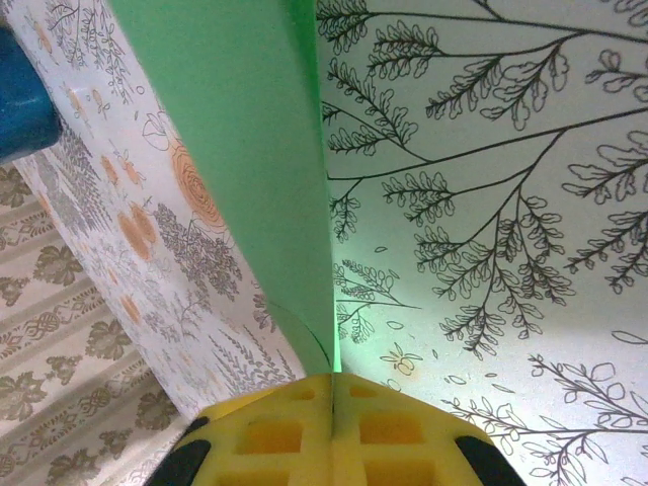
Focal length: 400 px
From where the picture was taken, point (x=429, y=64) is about 76 mm away.
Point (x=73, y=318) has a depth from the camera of 614 mm.
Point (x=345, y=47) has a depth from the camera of 87 mm.
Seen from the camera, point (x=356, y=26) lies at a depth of 83 mm.
